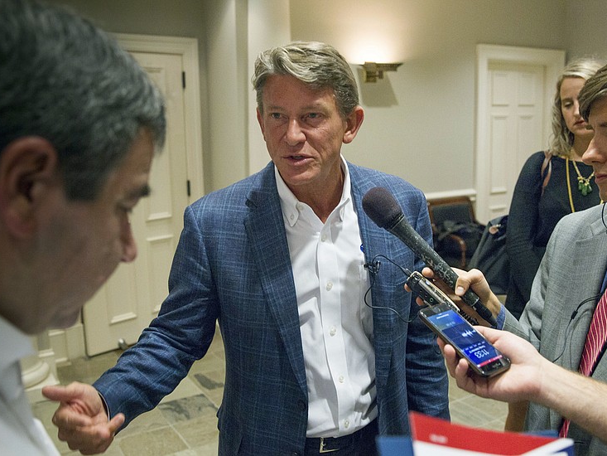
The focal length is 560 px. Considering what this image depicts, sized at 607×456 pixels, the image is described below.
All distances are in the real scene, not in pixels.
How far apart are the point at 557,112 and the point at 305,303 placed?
1.82m

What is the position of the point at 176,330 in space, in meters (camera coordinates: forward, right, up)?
(1.31, -0.29, -0.24)

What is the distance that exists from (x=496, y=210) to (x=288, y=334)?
5346 millimetres

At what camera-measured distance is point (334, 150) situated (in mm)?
1455

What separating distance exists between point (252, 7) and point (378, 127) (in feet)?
5.82

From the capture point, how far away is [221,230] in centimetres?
136

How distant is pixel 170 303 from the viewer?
4.34 ft

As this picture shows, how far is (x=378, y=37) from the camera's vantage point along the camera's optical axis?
5083 millimetres

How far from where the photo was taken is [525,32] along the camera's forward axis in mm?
6109

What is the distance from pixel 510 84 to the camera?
620cm

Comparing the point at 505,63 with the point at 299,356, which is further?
the point at 505,63

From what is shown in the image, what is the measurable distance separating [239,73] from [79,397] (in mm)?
3246

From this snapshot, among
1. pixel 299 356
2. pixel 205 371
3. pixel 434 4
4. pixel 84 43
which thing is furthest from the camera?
pixel 434 4

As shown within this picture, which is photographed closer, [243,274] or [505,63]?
[243,274]

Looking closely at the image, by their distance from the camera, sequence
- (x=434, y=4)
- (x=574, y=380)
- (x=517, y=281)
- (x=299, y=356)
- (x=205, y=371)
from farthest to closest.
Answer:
1. (x=434, y=4)
2. (x=205, y=371)
3. (x=517, y=281)
4. (x=299, y=356)
5. (x=574, y=380)

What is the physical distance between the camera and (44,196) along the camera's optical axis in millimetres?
521

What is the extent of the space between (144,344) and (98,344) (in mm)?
3111

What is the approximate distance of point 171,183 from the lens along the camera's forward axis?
435 cm

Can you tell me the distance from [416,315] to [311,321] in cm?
31

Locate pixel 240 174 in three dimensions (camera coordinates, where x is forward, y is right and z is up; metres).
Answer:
(4.14, -0.46, 0.39)

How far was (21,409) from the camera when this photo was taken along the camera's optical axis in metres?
0.62

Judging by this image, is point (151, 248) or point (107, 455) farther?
point (151, 248)

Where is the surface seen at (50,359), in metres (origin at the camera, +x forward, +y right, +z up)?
(3.59, -1.61, -0.84)
